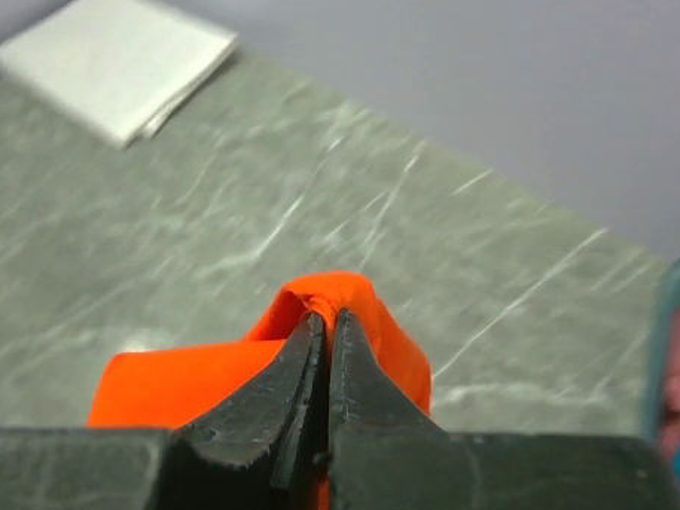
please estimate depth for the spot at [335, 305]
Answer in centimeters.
14.6 cm

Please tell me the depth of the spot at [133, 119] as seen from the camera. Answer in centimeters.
74.9 cm

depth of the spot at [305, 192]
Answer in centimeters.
70.4 cm

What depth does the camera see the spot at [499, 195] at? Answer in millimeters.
698 mm

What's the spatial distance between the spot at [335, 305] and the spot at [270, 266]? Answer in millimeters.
509 mm

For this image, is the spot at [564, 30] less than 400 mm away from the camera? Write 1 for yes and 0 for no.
0

